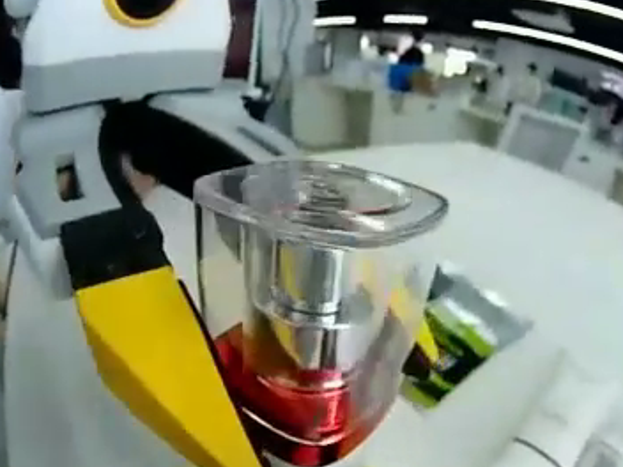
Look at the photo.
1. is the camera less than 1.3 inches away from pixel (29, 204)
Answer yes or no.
No
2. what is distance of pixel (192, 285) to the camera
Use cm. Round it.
33 centimetres
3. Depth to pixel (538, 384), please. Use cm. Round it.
23 centimetres
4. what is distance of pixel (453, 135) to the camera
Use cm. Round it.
250 centimetres
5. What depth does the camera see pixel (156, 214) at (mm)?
477 millimetres
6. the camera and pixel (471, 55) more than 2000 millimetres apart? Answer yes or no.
Yes
